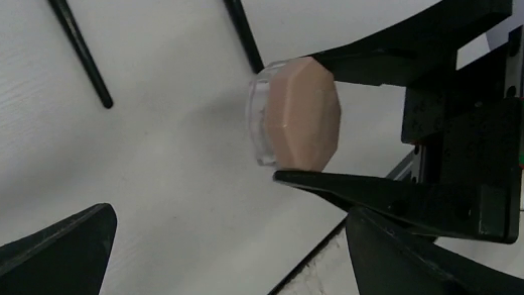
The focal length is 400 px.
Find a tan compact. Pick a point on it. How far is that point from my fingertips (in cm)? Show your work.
Where the fingertips would meet: pixel (230, 213), depth ≈ 14.9 cm
Tan compact: pixel (292, 103), depth ≈ 20.3 cm
Forward = object depth − fingertip depth = 20.3 − 14.9 = 5.4 cm
Right of the fingertips ≈ 3.0 cm
Down from the fingertips ≈ -5.0 cm
Distance = √(forward² + right² + down²) = √(5.4² + 3.0² + (-5.0)²) = 7.9 cm
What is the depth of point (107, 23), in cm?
29.0
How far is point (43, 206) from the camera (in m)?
0.268
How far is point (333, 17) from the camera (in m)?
0.427
